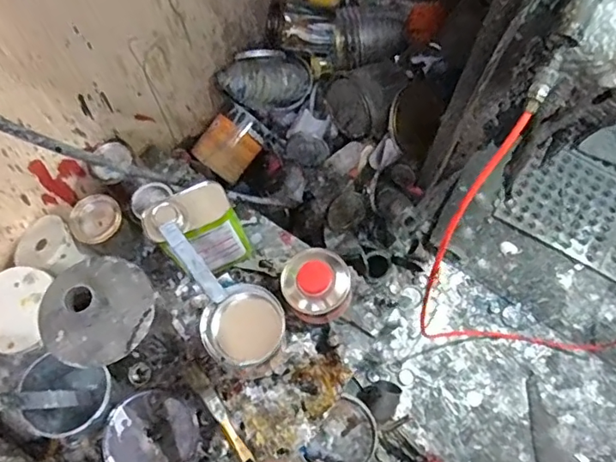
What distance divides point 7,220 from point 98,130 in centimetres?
18.5

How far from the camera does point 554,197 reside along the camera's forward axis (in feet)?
4.950

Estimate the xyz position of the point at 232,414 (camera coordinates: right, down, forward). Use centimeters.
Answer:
(-11.0, 26.9, 76.9)

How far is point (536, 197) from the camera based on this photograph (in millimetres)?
1503

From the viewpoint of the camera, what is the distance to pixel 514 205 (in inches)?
58.57

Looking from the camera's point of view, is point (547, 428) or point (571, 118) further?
point (547, 428)

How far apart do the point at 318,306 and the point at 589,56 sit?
1.606 feet

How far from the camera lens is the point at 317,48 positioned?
103.0cm

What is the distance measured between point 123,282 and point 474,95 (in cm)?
55.2

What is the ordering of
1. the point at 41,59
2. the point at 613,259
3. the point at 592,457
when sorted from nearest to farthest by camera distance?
the point at 41,59 < the point at 592,457 < the point at 613,259

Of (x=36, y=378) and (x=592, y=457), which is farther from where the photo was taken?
(x=592, y=457)

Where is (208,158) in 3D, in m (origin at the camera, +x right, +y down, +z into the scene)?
(-0.194, -0.142, 1.025)

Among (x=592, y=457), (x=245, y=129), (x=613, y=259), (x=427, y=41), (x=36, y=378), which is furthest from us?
(x=613, y=259)

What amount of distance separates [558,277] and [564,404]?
0.328 m

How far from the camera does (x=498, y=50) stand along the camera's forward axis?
68.3 cm

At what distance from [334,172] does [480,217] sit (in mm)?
594

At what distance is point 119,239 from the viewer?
31.83 inches

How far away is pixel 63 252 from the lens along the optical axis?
757 millimetres

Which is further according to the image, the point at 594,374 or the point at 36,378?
the point at 594,374

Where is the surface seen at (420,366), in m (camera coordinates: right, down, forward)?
(0.288, 0.345, 1.342)

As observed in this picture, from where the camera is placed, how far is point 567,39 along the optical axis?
22.98 inches

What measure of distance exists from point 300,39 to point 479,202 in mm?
748

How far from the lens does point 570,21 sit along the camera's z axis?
579 millimetres
